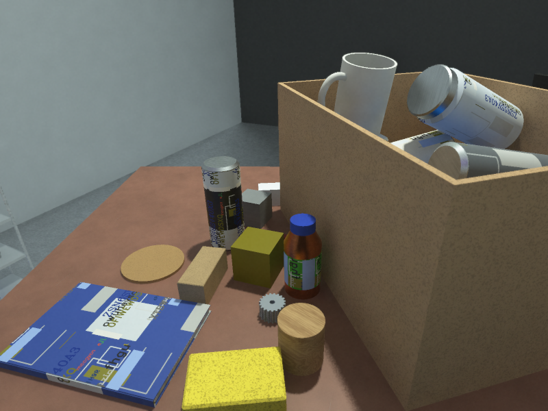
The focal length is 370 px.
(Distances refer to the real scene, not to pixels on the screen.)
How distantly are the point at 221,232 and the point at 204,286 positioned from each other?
115 millimetres

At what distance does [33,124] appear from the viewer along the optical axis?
2.457 metres

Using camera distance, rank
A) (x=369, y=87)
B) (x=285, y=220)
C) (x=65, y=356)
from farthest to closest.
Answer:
(x=285, y=220) → (x=369, y=87) → (x=65, y=356)

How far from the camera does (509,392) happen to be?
344mm

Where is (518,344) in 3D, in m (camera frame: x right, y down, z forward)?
(0.216, 0.123, 0.331)

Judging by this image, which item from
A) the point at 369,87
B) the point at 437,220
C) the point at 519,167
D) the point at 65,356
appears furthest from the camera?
the point at 369,87

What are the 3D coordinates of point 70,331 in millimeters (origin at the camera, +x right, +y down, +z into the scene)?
(-225, 139, 412)

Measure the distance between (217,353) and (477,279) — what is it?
0.235 metres

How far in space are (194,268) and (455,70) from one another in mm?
402

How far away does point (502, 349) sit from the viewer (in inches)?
12.91

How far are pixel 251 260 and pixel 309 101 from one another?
8.22 inches

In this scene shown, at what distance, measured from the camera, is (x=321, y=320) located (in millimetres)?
361

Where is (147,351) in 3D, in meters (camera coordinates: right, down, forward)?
(-0.130, 0.151, 0.385)

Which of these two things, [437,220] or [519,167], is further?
[519,167]

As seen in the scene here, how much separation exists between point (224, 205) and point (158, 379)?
0.781ft

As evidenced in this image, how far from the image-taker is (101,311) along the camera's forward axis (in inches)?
17.30

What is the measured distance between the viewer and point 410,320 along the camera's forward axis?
0.301 meters

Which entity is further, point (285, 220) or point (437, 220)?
point (285, 220)

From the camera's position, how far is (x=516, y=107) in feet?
1.638

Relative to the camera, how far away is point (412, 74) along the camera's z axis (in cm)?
61.9

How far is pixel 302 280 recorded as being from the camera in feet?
1.472

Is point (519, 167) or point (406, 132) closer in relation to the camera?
point (519, 167)

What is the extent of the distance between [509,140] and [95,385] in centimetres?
56.3
